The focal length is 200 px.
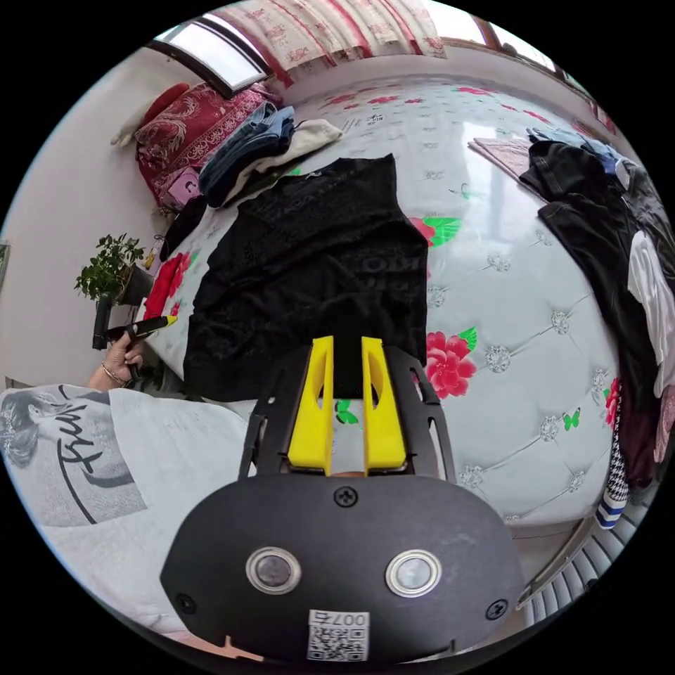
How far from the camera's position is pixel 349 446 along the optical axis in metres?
0.24

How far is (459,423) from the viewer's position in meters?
0.20

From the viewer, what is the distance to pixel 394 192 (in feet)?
0.96

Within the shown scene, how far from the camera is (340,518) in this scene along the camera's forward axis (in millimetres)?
39

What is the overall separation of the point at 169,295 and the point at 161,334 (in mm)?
172

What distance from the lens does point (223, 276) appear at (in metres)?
0.43

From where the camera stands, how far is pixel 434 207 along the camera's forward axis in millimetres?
267

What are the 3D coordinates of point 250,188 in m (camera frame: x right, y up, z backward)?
(-0.304, 0.539, -0.520)

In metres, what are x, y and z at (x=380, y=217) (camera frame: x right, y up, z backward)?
(0.070, 0.213, -0.289)

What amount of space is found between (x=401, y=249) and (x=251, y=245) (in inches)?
14.06

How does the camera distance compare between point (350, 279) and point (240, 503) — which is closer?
point (240, 503)

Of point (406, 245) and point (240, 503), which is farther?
point (406, 245)

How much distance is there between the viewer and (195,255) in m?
0.58

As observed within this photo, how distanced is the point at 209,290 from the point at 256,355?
0.28 meters

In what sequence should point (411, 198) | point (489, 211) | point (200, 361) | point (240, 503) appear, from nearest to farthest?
point (240, 503), point (489, 211), point (411, 198), point (200, 361)

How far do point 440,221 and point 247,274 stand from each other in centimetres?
39.1

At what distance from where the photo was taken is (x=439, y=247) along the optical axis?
0.25 m

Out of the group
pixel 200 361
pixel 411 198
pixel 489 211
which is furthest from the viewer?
pixel 200 361

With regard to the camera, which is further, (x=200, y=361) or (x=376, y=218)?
(x=200, y=361)

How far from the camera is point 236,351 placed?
35.6 centimetres

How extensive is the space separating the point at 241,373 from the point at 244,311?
127mm

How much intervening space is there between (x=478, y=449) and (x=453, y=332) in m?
0.15

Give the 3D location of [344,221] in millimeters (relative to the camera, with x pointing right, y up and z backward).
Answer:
(12, 224, -323)
